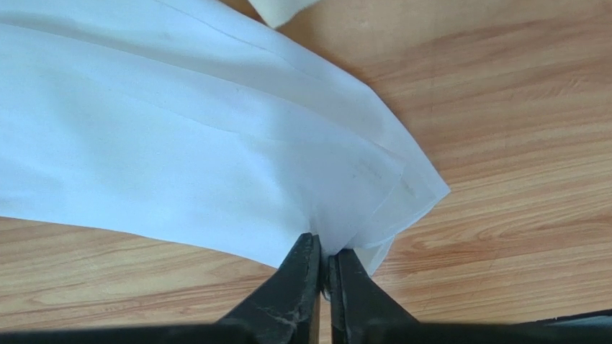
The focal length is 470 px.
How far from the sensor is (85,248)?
18.1cm

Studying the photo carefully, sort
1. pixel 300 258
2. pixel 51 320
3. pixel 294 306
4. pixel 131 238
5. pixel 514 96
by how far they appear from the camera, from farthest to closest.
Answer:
1. pixel 51 320
2. pixel 131 238
3. pixel 514 96
4. pixel 300 258
5. pixel 294 306

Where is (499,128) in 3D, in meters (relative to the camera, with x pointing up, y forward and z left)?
(0.016, 0.164, -0.069)

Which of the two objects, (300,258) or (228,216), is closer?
(300,258)

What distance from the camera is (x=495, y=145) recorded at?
0.169 meters

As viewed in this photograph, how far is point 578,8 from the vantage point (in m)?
0.139

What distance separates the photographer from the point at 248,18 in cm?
13.2

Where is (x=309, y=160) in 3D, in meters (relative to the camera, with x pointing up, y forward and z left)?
(0.003, 0.153, -0.001)

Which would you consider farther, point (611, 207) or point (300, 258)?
point (611, 207)

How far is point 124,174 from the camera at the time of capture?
0.520 feet

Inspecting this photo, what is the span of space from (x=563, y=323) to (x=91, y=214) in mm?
243

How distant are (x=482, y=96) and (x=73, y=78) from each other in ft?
0.419

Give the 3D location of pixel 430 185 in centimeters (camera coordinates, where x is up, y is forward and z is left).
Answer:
(-0.5, 17.1, -4.6)

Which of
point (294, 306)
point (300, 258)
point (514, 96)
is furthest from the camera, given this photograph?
point (514, 96)

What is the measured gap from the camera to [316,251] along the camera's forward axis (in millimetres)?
125

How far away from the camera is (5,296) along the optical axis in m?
0.193

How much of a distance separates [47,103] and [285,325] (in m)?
0.107

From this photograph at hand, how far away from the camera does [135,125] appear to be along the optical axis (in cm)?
14.9

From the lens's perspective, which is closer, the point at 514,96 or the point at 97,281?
the point at 514,96

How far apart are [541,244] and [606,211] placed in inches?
1.21

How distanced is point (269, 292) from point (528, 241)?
152mm

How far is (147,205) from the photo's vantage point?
0.166 metres

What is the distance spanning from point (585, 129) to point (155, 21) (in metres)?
0.152
